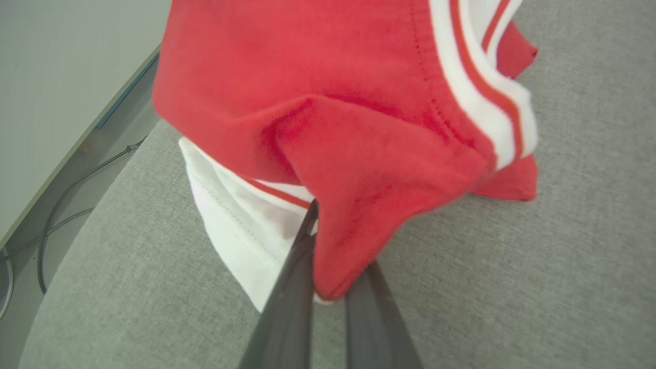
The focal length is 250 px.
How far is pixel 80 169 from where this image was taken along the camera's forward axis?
55.2 centimetres

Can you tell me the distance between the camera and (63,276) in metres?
0.12

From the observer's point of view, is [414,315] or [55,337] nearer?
[414,315]

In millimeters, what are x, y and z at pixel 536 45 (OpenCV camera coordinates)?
(99, -62, 113)

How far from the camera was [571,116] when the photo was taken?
98 millimetres

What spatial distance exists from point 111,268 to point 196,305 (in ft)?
0.18

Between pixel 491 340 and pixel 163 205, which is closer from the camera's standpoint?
pixel 491 340

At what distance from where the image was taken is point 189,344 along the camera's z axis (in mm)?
100

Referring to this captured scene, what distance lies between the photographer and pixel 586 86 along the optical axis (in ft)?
0.33

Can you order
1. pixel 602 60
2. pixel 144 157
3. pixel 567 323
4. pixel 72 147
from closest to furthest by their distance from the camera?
pixel 567 323 < pixel 602 60 < pixel 144 157 < pixel 72 147

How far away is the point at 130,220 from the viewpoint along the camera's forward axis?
12.7cm

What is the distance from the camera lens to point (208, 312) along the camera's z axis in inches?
4.01

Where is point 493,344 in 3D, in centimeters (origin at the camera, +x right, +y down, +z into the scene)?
(5.4, 5.4, 7.8)

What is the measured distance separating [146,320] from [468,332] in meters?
0.13

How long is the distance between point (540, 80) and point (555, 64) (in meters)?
0.01

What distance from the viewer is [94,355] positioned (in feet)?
0.35

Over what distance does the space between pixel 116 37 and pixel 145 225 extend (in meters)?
0.51
